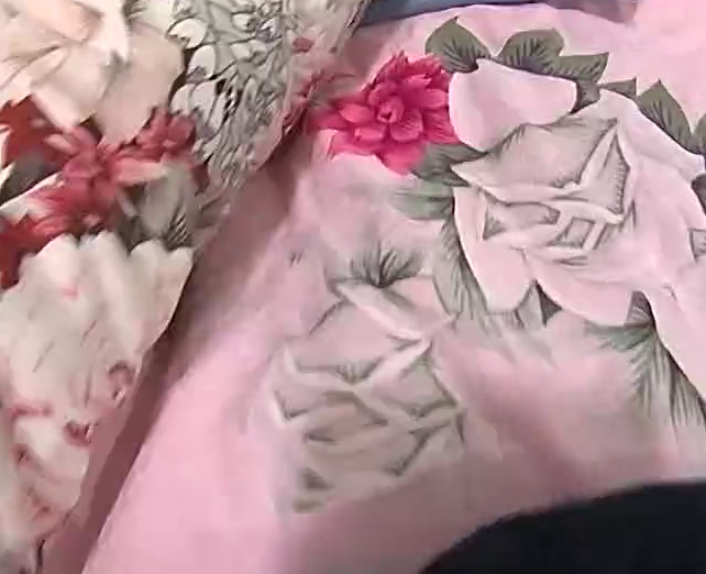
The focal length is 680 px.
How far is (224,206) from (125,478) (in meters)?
0.08

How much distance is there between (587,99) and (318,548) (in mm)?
185

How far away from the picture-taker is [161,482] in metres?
0.17

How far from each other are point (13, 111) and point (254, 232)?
0.379 feet

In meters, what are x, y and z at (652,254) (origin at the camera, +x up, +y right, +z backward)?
(0.013, 0.092, -0.197)

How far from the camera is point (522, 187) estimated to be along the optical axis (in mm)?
221

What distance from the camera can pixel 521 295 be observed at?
0.20 meters

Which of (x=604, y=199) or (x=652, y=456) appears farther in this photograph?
(x=604, y=199)

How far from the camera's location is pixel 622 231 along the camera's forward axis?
0.668 ft

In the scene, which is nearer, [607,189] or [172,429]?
[172,429]

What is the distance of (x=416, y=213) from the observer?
8.61 inches

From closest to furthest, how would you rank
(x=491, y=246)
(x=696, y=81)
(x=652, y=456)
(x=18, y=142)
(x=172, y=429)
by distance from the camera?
(x=18, y=142) → (x=652, y=456) → (x=172, y=429) → (x=491, y=246) → (x=696, y=81)

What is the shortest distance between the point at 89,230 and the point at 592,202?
151 millimetres

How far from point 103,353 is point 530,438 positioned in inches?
4.26

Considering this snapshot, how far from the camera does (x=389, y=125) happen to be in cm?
25.2

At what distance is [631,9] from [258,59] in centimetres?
18.3

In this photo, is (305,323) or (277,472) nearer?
(277,472)

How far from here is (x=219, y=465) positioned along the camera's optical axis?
0.559 feet

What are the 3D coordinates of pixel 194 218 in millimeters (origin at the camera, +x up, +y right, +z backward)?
(20, -43, -181)

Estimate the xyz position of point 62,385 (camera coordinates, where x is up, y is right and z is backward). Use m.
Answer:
(-0.019, -0.066, -0.142)

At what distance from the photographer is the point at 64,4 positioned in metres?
0.15

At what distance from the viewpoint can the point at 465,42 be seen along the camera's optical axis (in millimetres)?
276

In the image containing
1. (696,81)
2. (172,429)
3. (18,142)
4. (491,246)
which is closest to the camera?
(18,142)
